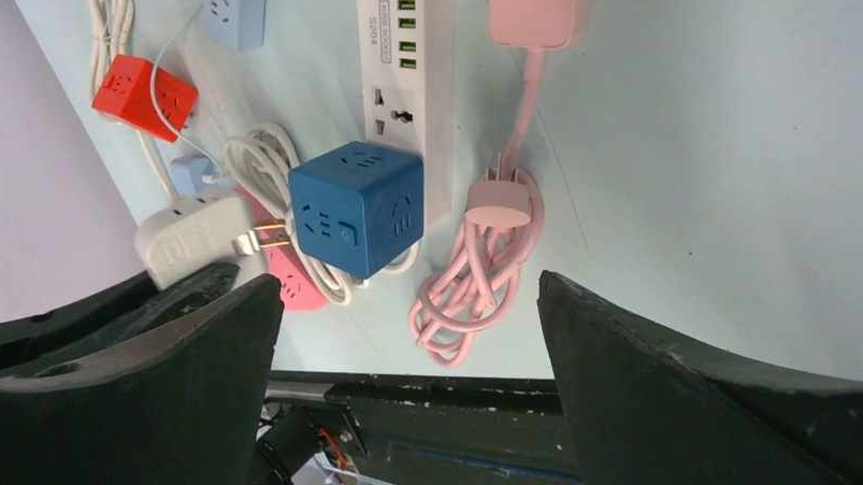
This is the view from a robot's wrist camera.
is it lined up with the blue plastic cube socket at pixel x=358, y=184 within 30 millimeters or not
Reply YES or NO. NO
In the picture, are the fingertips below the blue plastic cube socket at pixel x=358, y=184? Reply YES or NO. YES
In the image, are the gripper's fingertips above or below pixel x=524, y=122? below
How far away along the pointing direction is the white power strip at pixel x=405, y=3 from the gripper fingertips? 17.8 centimeters
